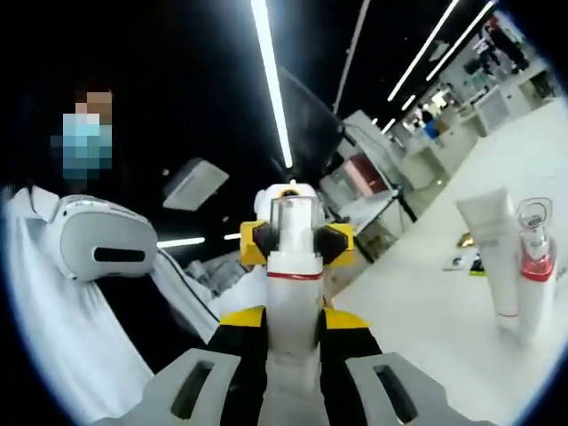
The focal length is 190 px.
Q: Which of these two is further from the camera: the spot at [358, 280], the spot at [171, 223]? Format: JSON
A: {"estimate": "spot at [171, 223]"}
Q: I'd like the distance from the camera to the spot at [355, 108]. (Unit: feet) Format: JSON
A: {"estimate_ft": 13.4}
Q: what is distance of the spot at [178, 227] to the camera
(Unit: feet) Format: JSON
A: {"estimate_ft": 11.0}
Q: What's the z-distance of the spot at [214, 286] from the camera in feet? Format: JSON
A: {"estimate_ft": 13.9}
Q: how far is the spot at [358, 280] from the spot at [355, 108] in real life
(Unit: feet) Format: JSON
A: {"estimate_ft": 16.1}
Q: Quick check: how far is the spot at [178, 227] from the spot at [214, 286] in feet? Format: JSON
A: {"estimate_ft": 5.8}
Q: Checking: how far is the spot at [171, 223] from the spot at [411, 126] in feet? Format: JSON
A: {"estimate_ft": 19.3}
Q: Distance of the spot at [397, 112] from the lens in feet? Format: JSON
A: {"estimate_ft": 13.0}
